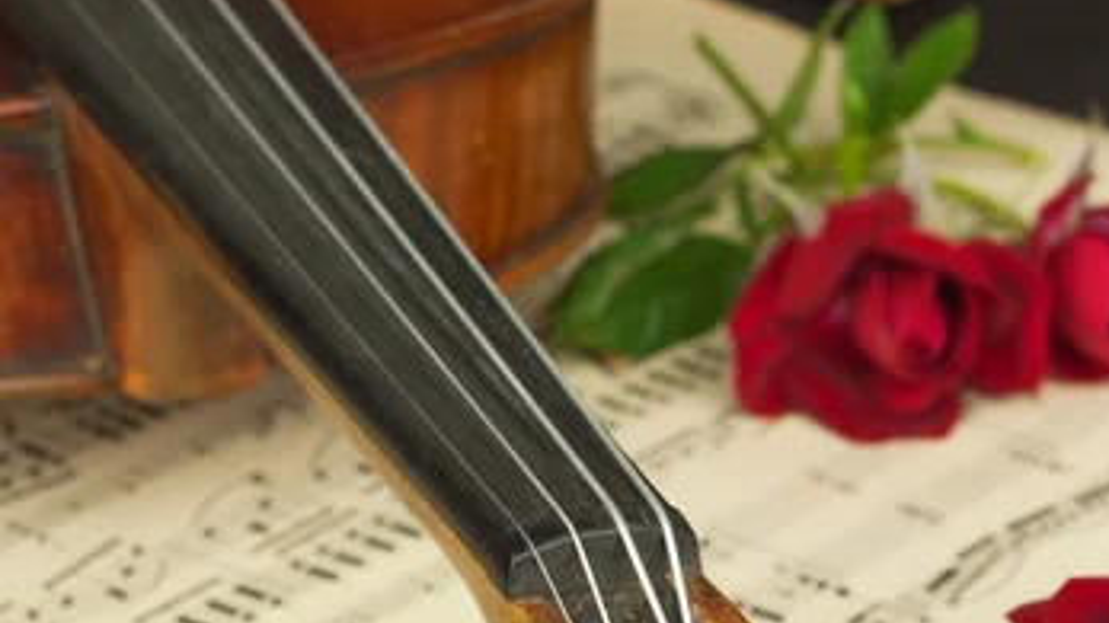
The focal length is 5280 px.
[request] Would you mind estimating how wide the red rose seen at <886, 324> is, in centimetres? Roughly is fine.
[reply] approx. 5 cm
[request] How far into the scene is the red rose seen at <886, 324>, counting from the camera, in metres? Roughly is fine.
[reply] approx. 0.82 m
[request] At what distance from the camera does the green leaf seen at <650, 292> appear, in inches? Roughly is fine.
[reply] approx. 34 in
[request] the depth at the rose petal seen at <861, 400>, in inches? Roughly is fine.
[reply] approx. 33 in
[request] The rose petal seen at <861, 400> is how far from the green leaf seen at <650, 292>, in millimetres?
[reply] approx. 44 mm
